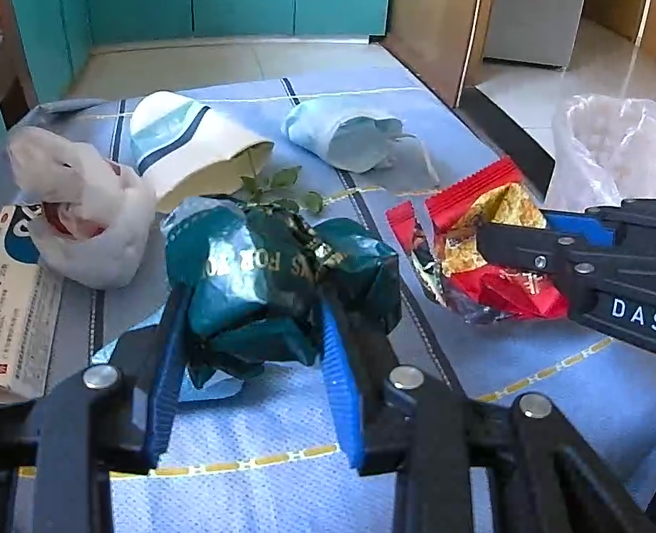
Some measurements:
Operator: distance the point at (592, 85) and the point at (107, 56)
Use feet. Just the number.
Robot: 7.9
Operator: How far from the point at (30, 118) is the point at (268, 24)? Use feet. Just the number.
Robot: 5.1
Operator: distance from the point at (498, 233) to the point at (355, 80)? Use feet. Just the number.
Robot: 1.0
